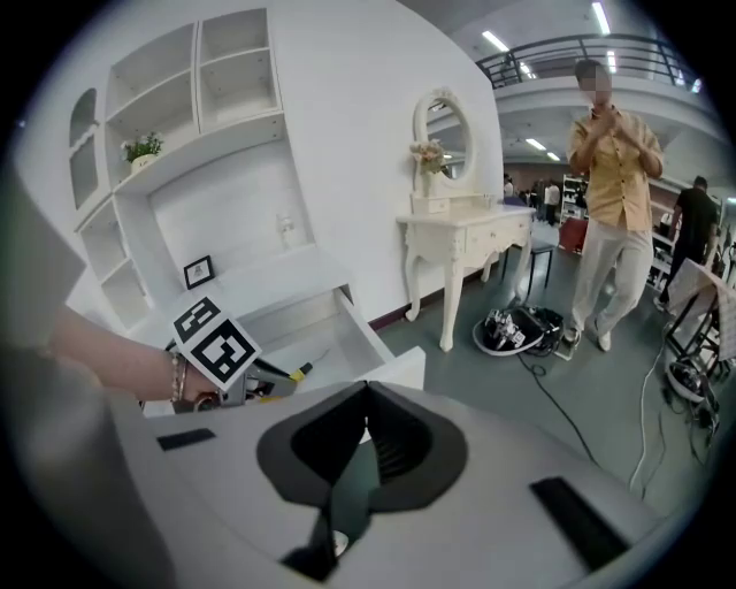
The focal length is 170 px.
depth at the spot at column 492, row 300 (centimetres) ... 139.3
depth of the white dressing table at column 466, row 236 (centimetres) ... 70.9
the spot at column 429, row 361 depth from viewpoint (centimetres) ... 101.5
